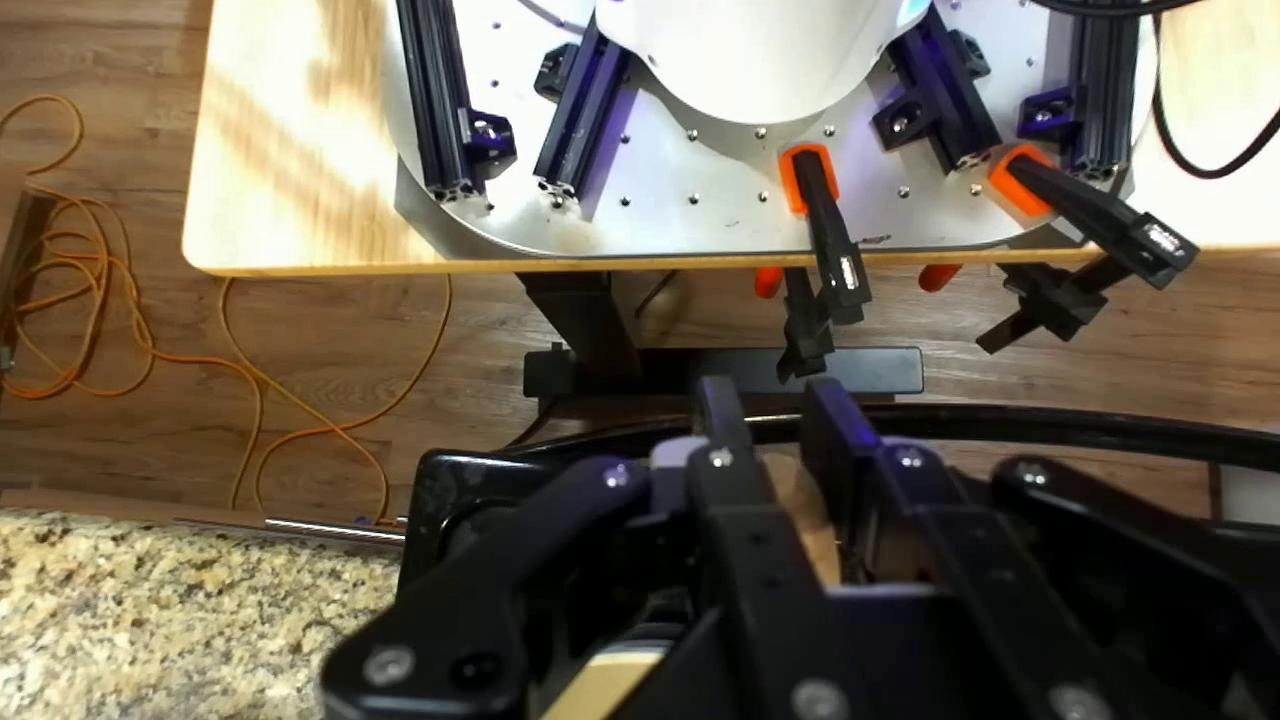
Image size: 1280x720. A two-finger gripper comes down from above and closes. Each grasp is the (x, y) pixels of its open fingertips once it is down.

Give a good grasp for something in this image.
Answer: [[790, 239], [854, 226]]

